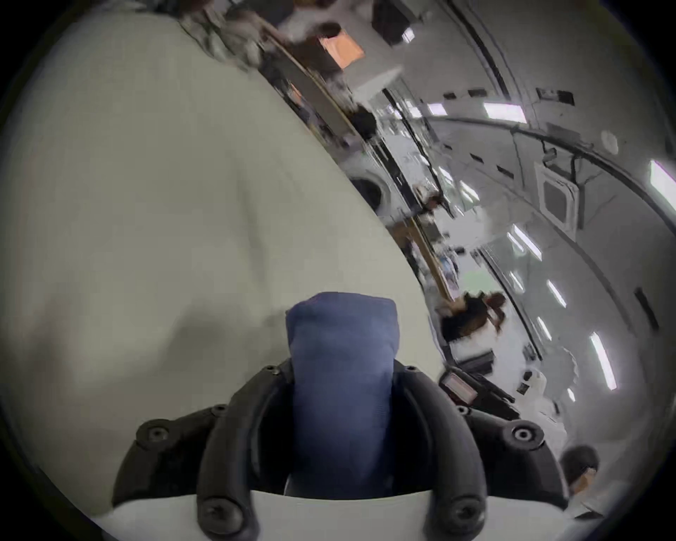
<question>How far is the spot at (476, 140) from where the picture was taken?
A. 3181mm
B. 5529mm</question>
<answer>B</answer>
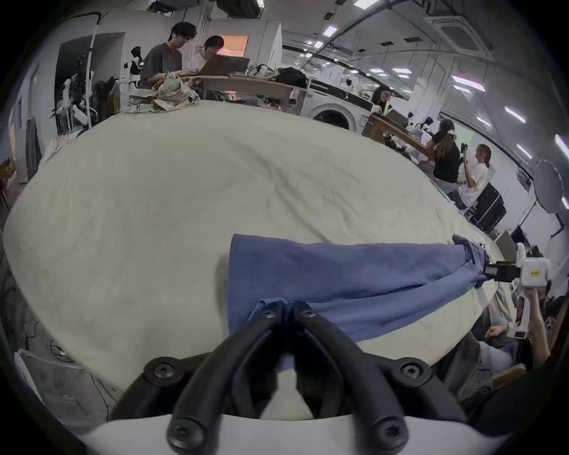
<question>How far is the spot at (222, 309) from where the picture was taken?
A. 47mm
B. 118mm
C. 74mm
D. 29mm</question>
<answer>B</answer>
